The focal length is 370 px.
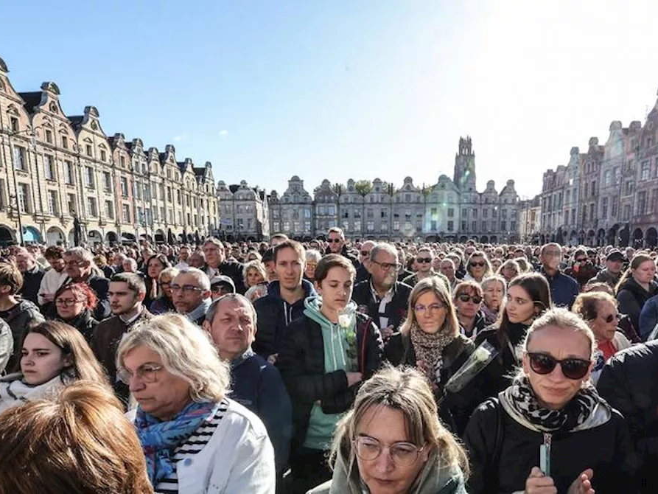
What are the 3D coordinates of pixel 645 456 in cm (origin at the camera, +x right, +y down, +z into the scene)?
(174, 115, 189)

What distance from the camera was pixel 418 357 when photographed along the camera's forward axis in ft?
10.4

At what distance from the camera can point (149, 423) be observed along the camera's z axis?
1.98 metres

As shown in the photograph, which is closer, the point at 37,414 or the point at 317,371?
the point at 37,414

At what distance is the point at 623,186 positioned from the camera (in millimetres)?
34295

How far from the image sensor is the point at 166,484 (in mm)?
1829

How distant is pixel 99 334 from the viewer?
159 inches

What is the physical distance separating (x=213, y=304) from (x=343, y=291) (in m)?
1.04

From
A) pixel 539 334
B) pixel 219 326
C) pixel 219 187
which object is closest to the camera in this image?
pixel 539 334

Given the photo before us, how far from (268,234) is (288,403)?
71073 millimetres

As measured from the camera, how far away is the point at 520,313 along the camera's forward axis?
326cm

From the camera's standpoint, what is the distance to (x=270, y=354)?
3.91 meters

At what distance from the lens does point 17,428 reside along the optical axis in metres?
1.05

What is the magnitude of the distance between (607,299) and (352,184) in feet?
217

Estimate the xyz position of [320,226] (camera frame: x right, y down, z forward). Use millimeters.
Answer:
(-1198, -3695, 67463)

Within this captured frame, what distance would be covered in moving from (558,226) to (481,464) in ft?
175

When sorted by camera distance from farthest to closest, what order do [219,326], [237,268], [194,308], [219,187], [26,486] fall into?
[219,187] > [237,268] > [194,308] > [219,326] > [26,486]

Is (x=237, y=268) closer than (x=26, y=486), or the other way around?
(x=26, y=486)

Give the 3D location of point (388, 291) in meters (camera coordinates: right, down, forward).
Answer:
(0.85, 0.61, 5.08)

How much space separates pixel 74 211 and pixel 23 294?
105 ft

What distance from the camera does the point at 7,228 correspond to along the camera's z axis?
2916 centimetres

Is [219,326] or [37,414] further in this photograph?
[219,326]

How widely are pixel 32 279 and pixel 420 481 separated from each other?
8705 millimetres
